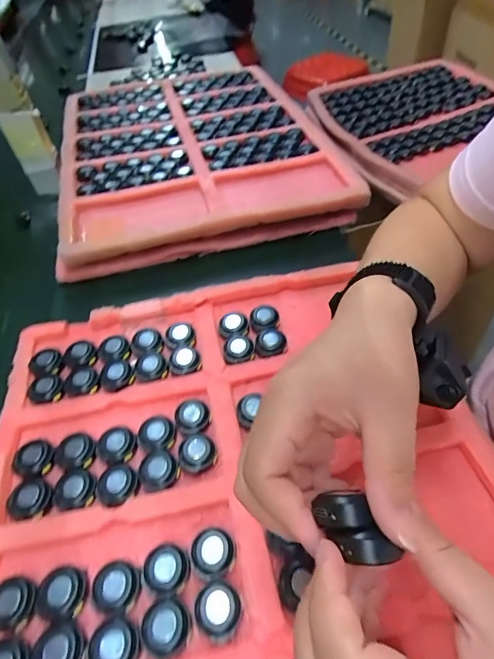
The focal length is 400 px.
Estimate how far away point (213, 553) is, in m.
0.26
